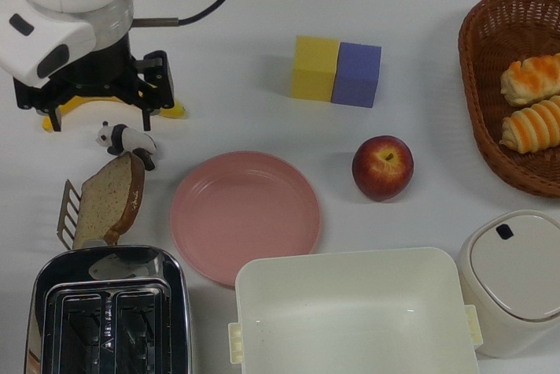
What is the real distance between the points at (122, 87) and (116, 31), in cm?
10.3
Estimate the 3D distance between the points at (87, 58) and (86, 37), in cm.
4.1
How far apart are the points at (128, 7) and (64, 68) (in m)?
0.084
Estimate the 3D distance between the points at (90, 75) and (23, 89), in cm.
9.1
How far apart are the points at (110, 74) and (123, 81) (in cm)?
4.5
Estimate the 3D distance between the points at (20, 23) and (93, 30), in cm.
5.5
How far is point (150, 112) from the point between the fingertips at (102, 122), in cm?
5.9
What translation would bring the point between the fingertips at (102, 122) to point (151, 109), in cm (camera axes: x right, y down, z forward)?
5.8, -0.6, -3.5
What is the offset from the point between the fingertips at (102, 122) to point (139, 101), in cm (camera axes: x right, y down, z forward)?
4.9, -1.2, -4.7
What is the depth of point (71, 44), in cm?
55.5
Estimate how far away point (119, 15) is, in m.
0.565
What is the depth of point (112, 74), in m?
0.629
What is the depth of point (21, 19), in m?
0.545
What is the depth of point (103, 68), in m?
0.615
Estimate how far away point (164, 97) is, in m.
0.700
